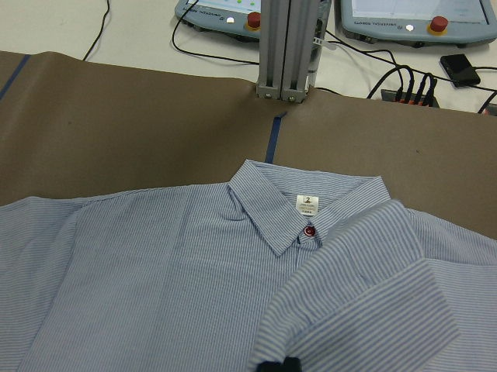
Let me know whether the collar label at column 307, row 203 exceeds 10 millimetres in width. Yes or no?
yes
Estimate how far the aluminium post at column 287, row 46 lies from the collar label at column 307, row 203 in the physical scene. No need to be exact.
Roughly 186 millimetres.
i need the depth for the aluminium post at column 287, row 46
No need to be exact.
The aluminium post at column 287, row 46 sits about 421 millimetres away.
